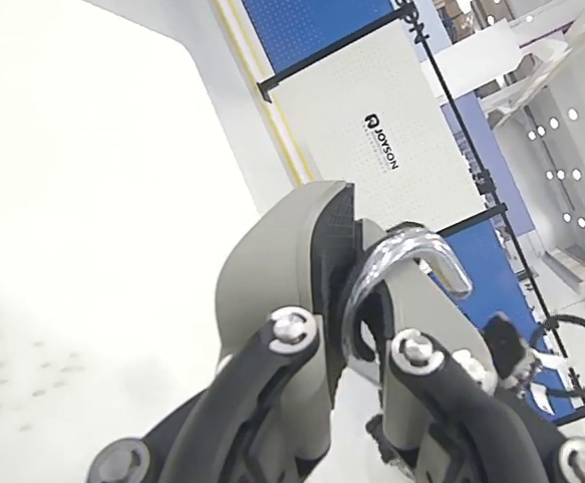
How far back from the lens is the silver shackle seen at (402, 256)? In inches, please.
5 in, roughly.
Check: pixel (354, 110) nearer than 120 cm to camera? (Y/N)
N.
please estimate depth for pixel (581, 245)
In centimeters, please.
I'd estimate 638 cm.
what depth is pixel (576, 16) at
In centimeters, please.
I'd estimate 472 cm.
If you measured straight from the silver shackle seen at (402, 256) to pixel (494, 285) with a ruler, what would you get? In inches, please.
I'd say 117 in.
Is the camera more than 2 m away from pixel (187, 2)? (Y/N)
Y.
